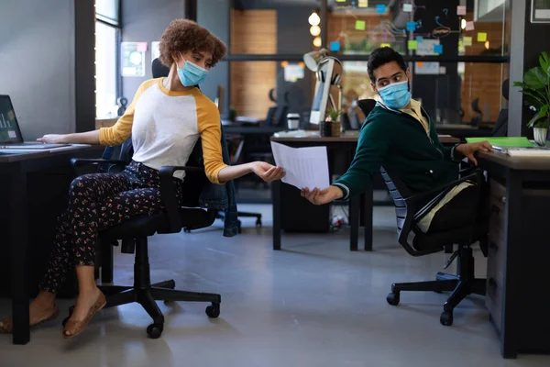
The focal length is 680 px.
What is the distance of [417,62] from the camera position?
7.05m

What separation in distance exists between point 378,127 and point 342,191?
21.6 inches

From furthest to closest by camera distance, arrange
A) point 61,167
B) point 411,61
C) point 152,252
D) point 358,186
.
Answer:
1. point 411,61
2. point 152,252
3. point 61,167
4. point 358,186

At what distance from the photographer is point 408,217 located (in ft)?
9.71

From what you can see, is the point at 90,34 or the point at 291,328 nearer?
the point at 291,328

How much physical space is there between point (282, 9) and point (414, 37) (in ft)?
4.64

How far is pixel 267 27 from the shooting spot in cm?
718

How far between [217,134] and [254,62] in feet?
14.1

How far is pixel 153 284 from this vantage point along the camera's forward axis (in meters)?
3.29

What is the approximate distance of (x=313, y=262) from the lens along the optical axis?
4.29 metres

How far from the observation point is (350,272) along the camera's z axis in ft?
13.2

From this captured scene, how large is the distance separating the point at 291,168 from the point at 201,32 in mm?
970

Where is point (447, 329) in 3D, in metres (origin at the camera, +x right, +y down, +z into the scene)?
(0.76, 0.64, 2.98)

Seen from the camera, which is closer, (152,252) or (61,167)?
(61,167)

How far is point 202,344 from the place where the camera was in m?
2.76

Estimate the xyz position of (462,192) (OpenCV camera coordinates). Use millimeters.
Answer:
(819, 38, 2975)

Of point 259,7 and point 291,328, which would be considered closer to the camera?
point 291,328

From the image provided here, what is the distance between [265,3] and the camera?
23.8 feet

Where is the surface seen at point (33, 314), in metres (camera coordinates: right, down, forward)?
(-1.01, 0.55, 2.86)

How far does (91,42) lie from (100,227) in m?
1.37

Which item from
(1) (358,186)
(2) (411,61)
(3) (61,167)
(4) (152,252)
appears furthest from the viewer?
(2) (411,61)

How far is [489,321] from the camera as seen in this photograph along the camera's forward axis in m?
3.09

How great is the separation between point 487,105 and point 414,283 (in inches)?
173
